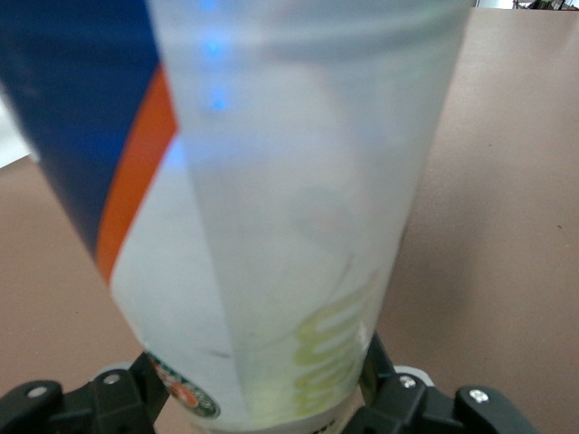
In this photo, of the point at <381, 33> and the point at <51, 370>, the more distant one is the point at <51, 370>.
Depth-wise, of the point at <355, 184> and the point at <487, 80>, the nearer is the point at <355, 184>.
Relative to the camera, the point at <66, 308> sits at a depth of 24.9 centimeters.
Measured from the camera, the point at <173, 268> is 7.0 centimeters away.
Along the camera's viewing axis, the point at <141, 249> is 6.8 centimeters out.
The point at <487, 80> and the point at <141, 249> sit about 60.6 centimeters from each other.
